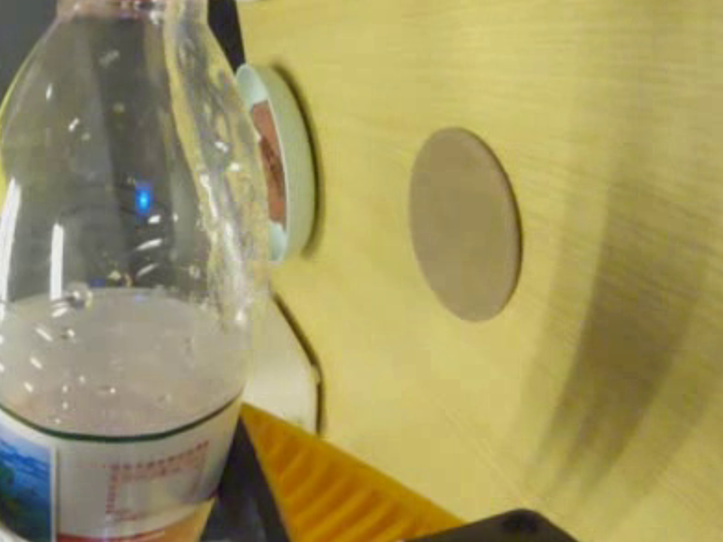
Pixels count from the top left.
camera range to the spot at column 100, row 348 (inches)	3.6
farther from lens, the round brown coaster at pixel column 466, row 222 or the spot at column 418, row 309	spot at column 418, row 309
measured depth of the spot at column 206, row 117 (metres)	0.096
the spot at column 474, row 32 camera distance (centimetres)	27.1
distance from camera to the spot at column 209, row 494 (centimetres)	12.8
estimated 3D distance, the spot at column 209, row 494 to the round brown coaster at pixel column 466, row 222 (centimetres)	23.2
